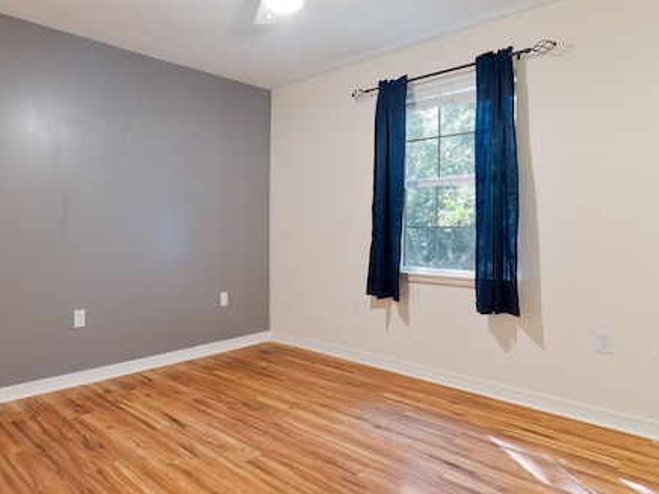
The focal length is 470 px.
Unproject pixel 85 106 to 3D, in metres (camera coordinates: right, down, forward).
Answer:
(-1.69, -0.97, 3.07)

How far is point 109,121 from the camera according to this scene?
127 inches

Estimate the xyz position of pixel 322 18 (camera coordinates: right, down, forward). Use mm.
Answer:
(-51, -1422, 2923)

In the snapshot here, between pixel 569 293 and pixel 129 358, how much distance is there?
2.94 m

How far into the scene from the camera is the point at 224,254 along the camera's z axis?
13.4 ft

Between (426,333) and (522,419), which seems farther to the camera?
(426,333)

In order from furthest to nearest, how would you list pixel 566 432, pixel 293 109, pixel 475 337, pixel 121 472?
pixel 293 109 → pixel 475 337 → pixel 566 432 → pixel 121 472

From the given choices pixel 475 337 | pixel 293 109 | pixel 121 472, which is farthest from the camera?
pixel 293 109

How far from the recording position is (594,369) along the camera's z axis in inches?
112

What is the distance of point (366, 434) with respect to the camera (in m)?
2.54

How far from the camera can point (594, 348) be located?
112 inches

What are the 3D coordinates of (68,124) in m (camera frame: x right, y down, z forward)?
(-1.76, -0.83, 2.99)

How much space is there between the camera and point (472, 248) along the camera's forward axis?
3.35 m

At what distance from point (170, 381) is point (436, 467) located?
1867 mm

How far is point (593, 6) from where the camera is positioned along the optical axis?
9.15 ft

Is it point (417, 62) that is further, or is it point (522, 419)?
point (417, 62)

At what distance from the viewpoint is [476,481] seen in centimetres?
214

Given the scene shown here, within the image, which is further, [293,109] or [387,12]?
[293,109]

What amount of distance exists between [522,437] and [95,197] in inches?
118

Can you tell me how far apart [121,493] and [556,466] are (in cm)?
193

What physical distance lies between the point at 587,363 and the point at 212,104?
326cm

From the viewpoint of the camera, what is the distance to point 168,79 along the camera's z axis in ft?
11.8

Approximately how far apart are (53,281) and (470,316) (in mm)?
2785
